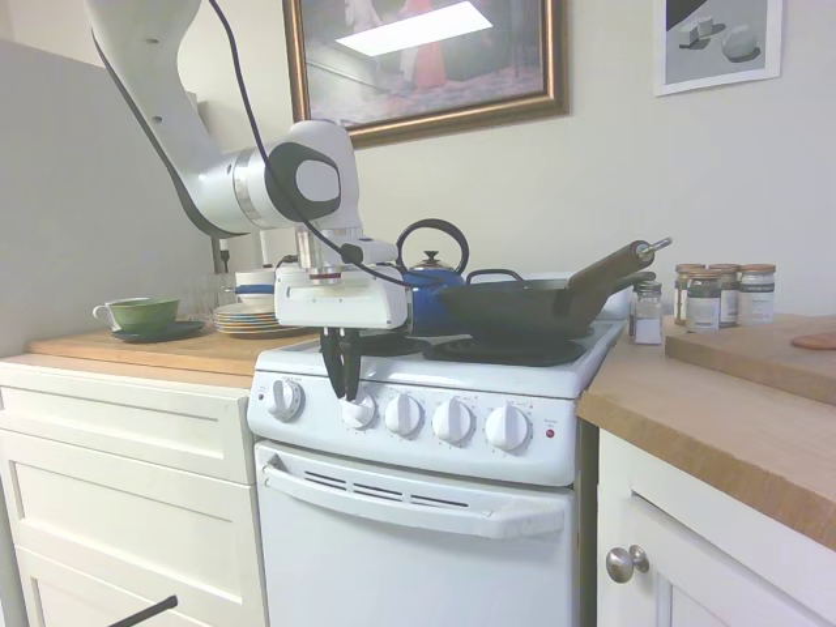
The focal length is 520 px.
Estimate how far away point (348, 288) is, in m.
0.65
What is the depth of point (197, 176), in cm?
57.7
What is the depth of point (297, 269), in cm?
70.3
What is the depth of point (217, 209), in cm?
57.5
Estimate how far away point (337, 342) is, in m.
0.68
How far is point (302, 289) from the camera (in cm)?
68.8
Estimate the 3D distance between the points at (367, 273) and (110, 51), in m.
0.33
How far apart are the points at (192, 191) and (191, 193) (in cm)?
0.4
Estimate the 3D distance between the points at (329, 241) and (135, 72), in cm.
25.3
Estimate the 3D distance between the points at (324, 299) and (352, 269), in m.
0.07
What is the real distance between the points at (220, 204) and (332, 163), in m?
0.13
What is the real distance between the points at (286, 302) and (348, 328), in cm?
10.4
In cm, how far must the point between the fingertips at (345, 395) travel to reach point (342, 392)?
1.4
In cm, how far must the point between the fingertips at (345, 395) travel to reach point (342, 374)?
3.5
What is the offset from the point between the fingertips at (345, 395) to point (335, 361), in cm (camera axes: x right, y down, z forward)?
-1.2, -4.7, -1.4
